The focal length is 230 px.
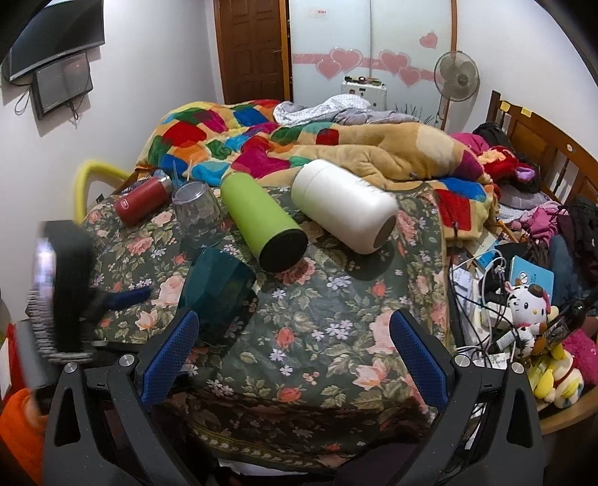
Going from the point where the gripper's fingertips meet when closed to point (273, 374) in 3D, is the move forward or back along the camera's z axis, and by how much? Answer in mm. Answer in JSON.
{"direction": "forward", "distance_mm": 76}

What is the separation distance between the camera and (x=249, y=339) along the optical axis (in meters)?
0.232

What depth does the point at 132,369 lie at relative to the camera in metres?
0.064

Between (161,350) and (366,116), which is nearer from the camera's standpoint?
(161,350)

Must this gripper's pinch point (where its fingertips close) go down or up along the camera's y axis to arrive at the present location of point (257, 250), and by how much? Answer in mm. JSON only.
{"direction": "up", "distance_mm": 33}

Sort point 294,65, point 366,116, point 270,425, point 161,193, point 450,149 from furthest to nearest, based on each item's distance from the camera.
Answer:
point 294,65 > point 366,116 > point 450,149 > point 161,193 > point 270,425

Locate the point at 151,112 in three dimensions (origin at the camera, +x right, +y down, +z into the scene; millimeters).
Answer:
(-1136, -1092, 1382)

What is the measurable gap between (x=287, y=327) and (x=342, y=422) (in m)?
0.140

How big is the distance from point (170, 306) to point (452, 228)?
0.606 metres

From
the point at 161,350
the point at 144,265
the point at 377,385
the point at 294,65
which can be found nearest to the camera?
the point at 161,350

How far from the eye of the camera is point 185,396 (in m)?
0.274

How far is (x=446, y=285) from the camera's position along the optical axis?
323 mm

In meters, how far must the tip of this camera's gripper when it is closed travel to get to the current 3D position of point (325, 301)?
0.136

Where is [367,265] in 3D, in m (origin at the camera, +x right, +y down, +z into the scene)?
(0.097, 0.024, 0.285)

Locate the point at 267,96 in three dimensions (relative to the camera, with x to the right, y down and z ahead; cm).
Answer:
(-28.8, -178.8, 231.4)

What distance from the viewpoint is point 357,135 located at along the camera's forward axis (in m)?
0.660

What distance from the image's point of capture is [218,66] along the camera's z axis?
2.059m

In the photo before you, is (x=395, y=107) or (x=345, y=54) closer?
(x=345, y=54)

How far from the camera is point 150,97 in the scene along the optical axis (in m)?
1.310

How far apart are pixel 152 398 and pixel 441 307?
37.8 cm

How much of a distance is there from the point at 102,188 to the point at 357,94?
1927mm

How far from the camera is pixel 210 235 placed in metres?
0.315

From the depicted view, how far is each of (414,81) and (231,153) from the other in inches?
72.48

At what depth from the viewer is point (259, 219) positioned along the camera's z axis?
26.8 centimetres

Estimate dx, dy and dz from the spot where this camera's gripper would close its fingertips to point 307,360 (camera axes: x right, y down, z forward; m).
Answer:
(0.015, 0.078, 0.084)

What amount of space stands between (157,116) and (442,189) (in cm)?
203.9

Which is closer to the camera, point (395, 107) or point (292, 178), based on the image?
point (292, 178)
